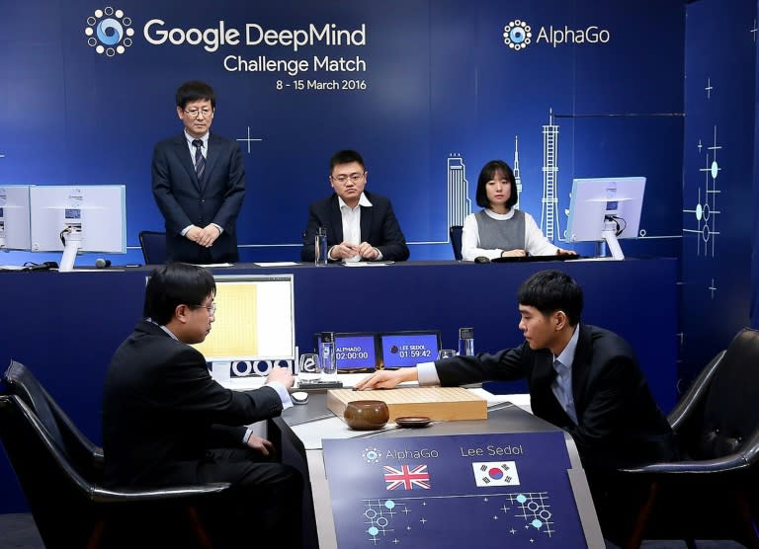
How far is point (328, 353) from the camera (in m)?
4.02
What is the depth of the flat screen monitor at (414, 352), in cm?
411.7
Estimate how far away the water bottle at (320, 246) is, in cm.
536.7
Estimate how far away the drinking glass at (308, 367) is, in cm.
405.5
